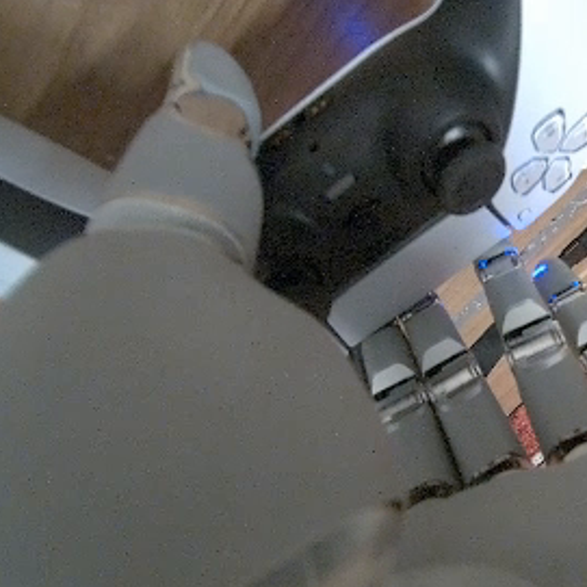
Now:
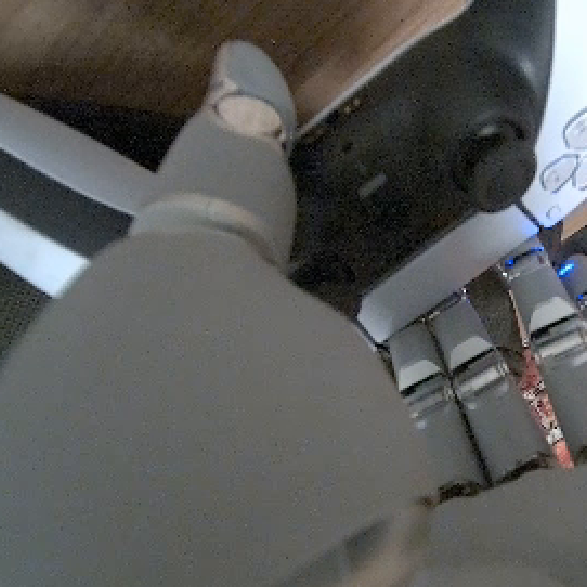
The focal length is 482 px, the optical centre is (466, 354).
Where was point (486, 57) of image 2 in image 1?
moved
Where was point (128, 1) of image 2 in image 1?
out of view
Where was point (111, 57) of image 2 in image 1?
out of view
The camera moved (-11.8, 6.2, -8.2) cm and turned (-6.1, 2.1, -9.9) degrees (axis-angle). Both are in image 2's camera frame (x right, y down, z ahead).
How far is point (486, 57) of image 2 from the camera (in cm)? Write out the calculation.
Match in image 1: it moved, so can't triangulate
Depth by eye: about 9.6 cm
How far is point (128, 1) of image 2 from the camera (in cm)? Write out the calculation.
Match in image 1: out of view, so can't triangulate
Depth by eye: about 17.4 cm
